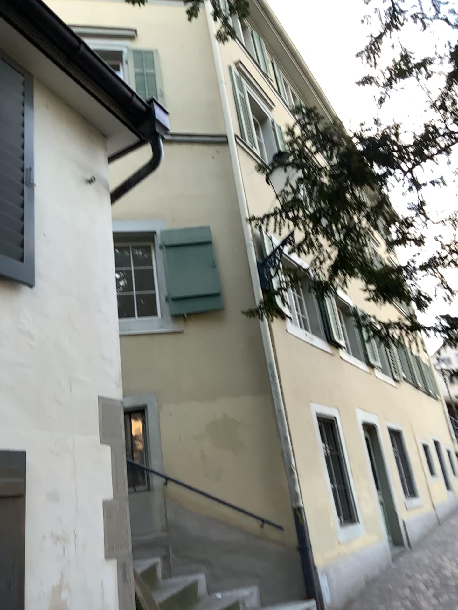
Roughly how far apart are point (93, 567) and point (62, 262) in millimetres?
1829

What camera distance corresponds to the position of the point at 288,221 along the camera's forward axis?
3.02m

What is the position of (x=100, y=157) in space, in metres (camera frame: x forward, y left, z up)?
(4.16, 1.06, 1.19)

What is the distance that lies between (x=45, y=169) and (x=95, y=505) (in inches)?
86.3

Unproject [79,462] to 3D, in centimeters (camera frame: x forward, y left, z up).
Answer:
(292, 86, -91)

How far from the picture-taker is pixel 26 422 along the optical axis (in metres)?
2.68

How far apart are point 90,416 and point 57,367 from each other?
379mm

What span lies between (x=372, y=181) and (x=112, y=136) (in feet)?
7.43

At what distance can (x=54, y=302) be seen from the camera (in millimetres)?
3148

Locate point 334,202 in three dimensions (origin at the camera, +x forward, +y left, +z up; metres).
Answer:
(3.09, -0.63, 0.61)

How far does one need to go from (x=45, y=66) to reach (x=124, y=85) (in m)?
0.64

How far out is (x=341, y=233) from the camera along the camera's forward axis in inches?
122

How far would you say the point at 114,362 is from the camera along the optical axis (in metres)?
3.44

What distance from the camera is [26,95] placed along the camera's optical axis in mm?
3422

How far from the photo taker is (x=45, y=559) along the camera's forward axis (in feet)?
8.27

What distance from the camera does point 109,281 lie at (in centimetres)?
370

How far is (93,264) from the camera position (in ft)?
11.9
